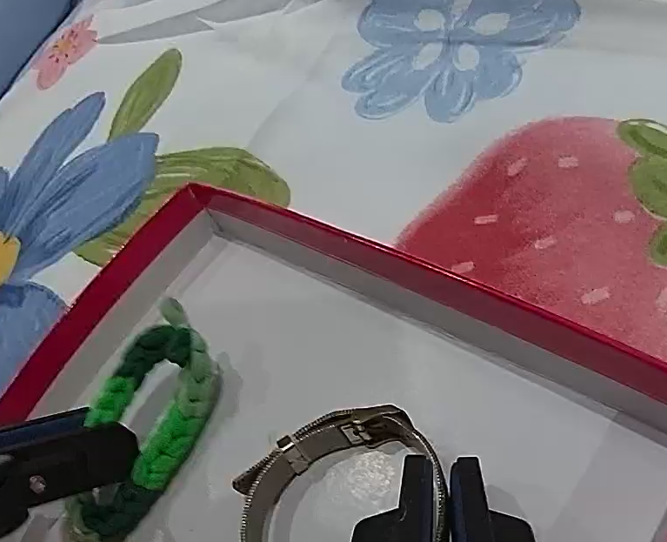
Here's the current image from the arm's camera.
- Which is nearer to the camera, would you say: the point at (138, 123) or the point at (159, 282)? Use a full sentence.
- For the point at (138, 123) versus the point at (159, 282), closer to the camera is the point at (159, 282).
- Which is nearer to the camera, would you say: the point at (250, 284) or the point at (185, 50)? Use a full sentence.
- For the point at (250, 284) versus the point at (185, 50), closer to the camera is the point at (250, 284).
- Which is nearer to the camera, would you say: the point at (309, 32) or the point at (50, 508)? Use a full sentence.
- For the point at (309, 32) versus the point at (50, 508), closer to the camera is the point at (50, 508).
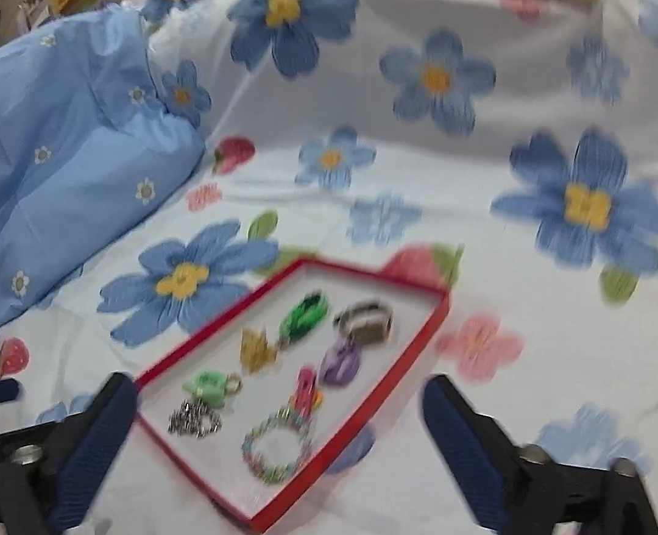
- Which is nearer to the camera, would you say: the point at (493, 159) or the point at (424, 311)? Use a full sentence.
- For the point at (493, 159) versus the point at (424, 311), closer to the camera is the point at (424, 311).
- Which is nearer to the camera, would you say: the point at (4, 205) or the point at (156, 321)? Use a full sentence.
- For the point at (4, 205) versus the point at (156, 321), closer to the camera is the point at (156, 321).
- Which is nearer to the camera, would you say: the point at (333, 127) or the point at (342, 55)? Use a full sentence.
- For the point at (333, 127) versus the point at (342, 55), closer to the camera is the point at (342, 55).
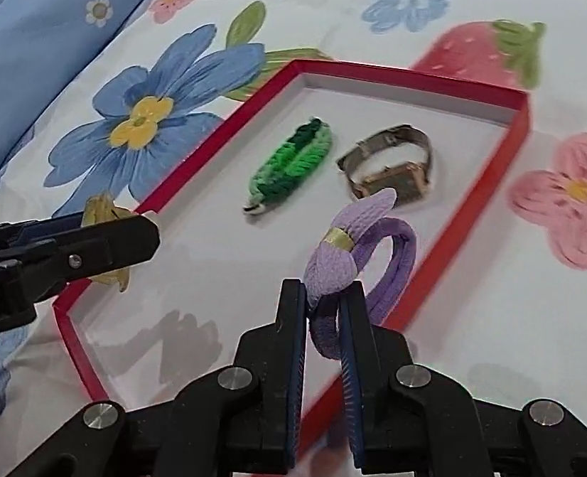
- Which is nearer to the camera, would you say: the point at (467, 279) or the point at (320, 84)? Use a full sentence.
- For the point at (467, 279) versus the point at (320, 84), closer to the camera is the point at (467, 279).
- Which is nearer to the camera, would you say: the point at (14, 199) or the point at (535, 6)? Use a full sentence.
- For the point at (14, 199) versus the point at (535, 6), closer to the camera is the point at (535, 6).
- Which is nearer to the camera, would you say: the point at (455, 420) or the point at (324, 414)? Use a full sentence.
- For the point at (455, 420) versus the point at (324, 414), closer to the camera is the point at (455, 420).
